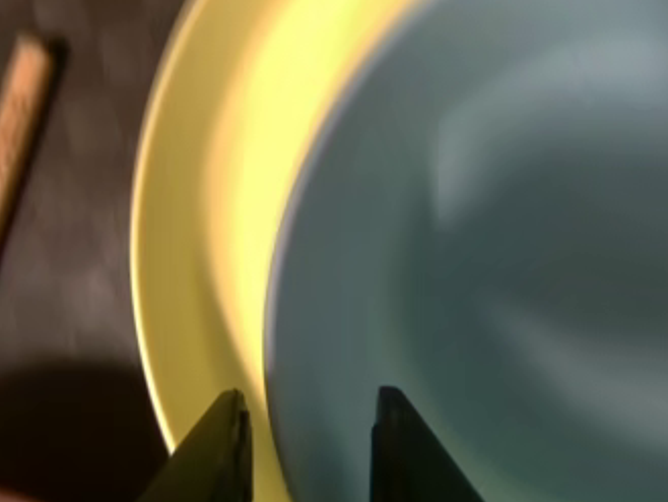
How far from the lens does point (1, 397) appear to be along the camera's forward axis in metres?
0.15

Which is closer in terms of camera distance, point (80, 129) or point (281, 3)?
point (281, 3)

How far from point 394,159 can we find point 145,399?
75 mm

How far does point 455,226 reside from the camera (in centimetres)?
13.0

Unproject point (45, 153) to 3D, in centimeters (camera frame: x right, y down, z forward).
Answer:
(-6.4, -2.2, 14.2)

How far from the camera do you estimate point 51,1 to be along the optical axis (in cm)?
13.8

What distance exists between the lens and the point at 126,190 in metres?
0.14

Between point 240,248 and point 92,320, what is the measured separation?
0.132 ft

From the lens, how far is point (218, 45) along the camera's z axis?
11.8cm

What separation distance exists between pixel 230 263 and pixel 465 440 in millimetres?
58

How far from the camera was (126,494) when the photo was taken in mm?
148

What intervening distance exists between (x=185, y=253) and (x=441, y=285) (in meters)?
0.05

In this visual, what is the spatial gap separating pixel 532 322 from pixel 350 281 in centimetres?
3.6

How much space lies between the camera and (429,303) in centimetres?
13.2

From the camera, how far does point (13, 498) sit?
146mm

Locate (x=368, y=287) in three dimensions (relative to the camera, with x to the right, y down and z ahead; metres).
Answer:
(0.007, 0.007, 0.131)

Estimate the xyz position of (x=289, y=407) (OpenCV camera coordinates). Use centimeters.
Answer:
(-0.9, 3.1, 13.3)

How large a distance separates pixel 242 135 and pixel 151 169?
19 millimetres

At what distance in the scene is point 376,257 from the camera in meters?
0.13
